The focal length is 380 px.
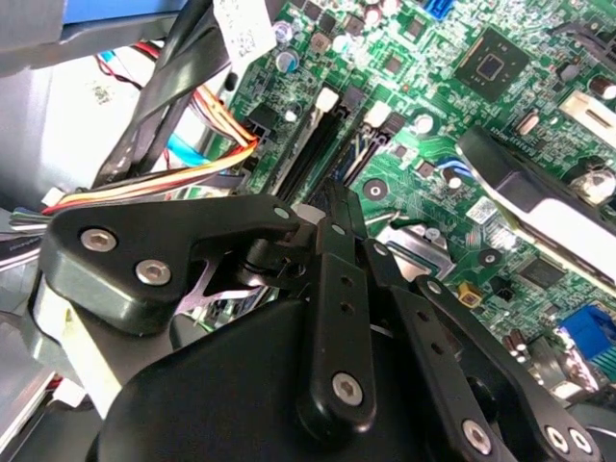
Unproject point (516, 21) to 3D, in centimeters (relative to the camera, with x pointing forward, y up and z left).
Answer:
(14.5, 7.9, -8.1)

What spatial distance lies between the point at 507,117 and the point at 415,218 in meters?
0.06

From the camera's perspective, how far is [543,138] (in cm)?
16.8

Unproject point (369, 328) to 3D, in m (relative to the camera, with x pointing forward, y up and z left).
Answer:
(0.083, -0.022, -0.014)

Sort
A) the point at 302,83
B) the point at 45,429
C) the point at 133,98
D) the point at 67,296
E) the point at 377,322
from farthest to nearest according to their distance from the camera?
the point at 45,429, the point at 302,83, the point at 133,98, the point at 377,322, the point at 67,296

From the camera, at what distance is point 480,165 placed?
0.402ft

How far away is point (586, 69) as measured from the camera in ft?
0.49

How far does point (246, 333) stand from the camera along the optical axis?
7.5 cm

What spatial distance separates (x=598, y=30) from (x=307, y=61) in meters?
0.11

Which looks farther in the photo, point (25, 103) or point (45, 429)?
point (45, 429)

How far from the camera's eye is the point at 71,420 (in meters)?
0.25

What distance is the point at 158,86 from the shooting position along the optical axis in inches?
4.21

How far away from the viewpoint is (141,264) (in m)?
0.07

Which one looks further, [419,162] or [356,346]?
[419,162]

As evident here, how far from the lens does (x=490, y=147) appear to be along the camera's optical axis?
4.89 inches

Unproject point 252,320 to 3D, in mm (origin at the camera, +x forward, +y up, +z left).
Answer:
(79, -19, 11)

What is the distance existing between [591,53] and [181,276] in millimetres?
167

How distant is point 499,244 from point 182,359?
0.18 m

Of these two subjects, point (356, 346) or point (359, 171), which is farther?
point (359, 171)

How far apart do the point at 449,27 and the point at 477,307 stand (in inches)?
6.04

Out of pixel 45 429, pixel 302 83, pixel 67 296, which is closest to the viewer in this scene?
pixel 67 296

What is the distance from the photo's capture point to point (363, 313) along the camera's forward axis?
8.7cm

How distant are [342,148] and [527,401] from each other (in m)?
0.12
